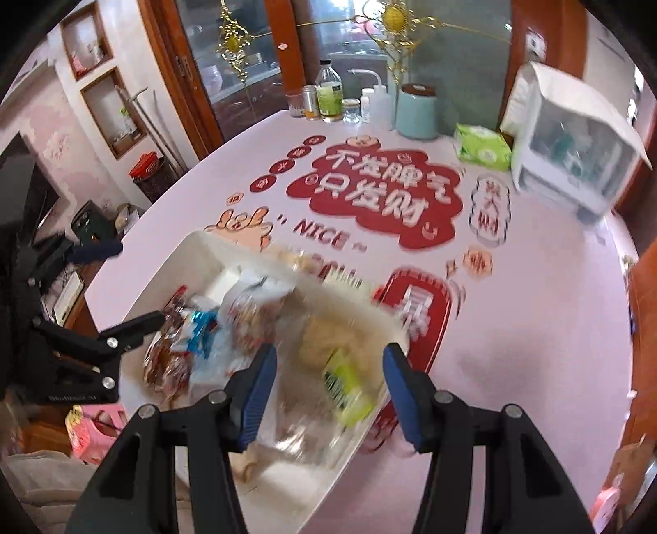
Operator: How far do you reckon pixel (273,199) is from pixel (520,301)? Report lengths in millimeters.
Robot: ~464 mm
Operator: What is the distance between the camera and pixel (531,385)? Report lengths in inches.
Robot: ~9 in
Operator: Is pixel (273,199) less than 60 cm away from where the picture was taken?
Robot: Yep
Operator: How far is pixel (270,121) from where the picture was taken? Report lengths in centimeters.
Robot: ~70 cm
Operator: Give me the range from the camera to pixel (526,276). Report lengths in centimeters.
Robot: ~31 cm
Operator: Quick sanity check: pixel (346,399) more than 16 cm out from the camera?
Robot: Yep
